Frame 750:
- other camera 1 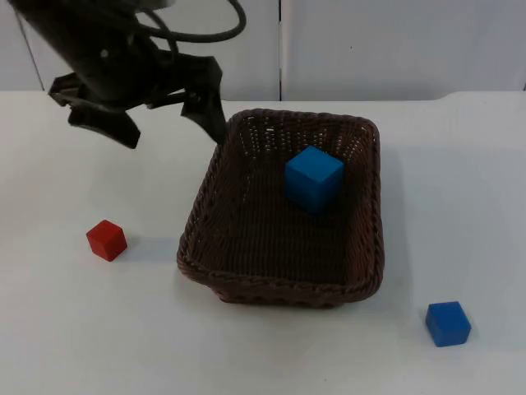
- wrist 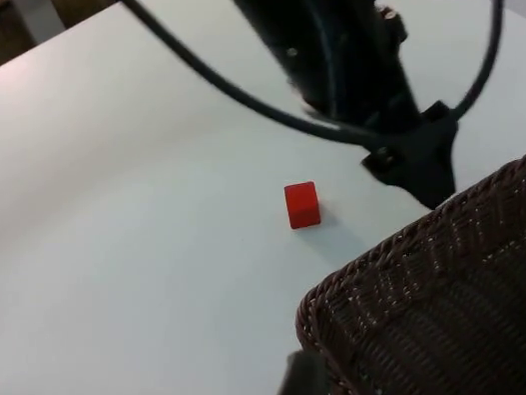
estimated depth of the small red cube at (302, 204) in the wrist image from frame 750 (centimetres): 54
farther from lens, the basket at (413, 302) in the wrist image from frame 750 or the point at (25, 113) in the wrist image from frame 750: point at (25, 113) in the wrist image from frame 750
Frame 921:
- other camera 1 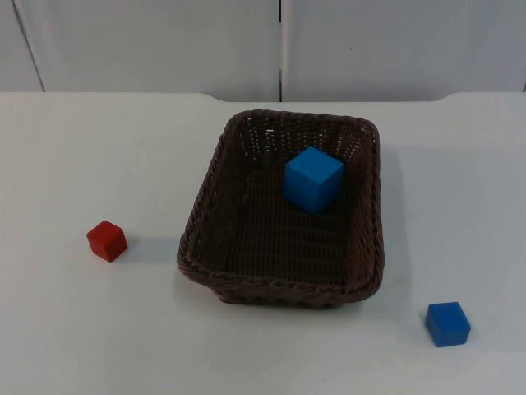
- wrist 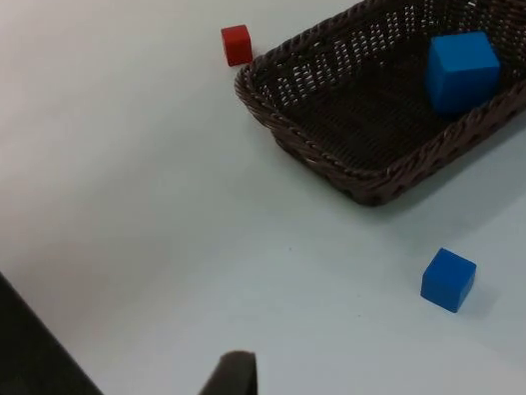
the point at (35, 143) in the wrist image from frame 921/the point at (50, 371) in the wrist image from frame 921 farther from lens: point at (50, 371) in the wrist image from frame 921
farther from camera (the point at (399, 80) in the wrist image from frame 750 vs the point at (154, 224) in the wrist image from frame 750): point at (154, 224) in the wrist image from frame 750
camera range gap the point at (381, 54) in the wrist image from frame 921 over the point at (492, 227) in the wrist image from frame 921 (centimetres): 14
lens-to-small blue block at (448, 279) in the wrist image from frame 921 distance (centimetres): 42
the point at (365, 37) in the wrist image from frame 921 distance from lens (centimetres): 61
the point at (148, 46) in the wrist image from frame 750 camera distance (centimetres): 76
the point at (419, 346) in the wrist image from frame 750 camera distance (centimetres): 47
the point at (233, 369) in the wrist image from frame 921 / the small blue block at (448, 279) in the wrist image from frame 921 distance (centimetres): 35
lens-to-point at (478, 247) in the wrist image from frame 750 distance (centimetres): 50
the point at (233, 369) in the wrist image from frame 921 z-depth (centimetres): 10
